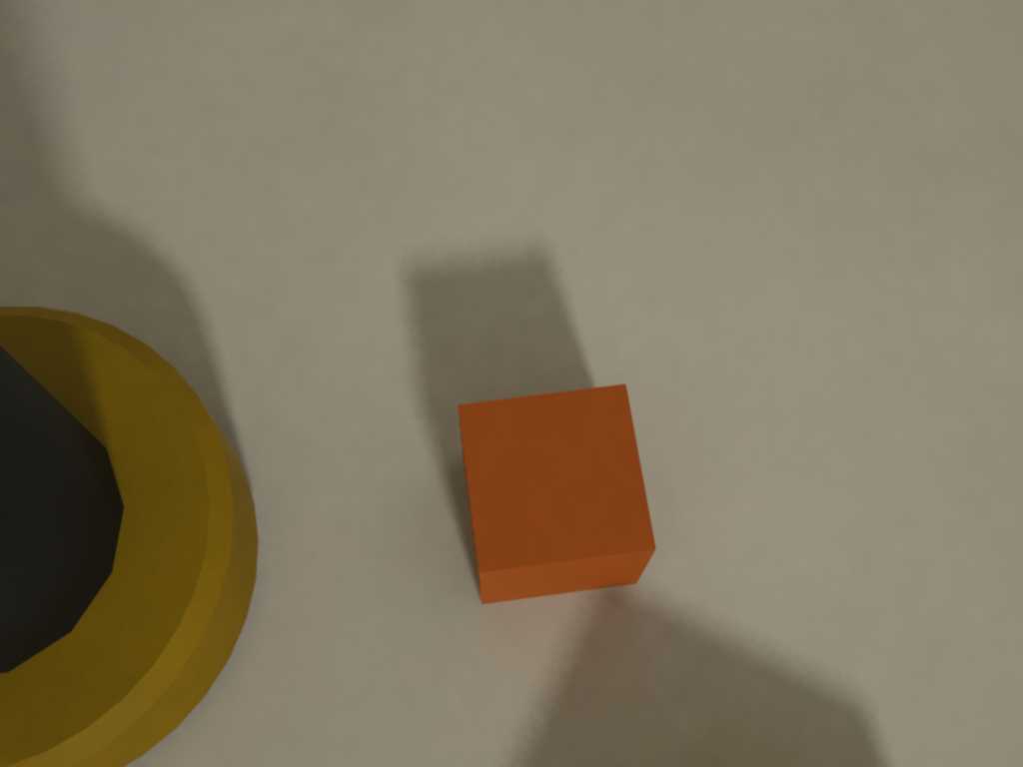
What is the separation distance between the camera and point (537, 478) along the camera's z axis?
0.794 ft

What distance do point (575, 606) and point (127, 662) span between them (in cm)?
9.8

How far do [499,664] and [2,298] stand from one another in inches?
6.06

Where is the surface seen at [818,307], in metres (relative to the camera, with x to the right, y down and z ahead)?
(0.077, -0.019, 0.296)

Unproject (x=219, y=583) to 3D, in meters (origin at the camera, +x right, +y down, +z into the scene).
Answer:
(-0.059, 0.041, 0.238)

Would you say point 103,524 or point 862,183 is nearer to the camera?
point 103,524

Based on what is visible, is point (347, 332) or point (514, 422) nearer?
point (514, 422)

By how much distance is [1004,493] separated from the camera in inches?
10.98

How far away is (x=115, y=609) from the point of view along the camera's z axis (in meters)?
0.233

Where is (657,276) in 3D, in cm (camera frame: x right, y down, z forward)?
(3.7, -2.7, 29.8)

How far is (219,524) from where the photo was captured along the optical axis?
241 mm

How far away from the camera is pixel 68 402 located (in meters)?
0.248

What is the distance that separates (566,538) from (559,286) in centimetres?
8.2

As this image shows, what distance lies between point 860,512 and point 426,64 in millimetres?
164

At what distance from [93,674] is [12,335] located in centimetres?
7.6

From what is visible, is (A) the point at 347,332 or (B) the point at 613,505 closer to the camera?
(B) the point at 613,505

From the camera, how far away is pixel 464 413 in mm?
247

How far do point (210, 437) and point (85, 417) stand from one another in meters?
0.026

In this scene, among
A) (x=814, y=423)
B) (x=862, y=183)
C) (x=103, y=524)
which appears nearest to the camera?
(x=103, y=524)

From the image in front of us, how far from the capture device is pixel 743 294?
0.297 meters

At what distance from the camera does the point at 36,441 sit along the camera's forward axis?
195 mm

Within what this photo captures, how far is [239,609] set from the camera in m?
0.255

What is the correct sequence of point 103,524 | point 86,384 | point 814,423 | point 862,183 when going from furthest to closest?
point 862,183 → point 814,423 → point 86,384 → point 103,524
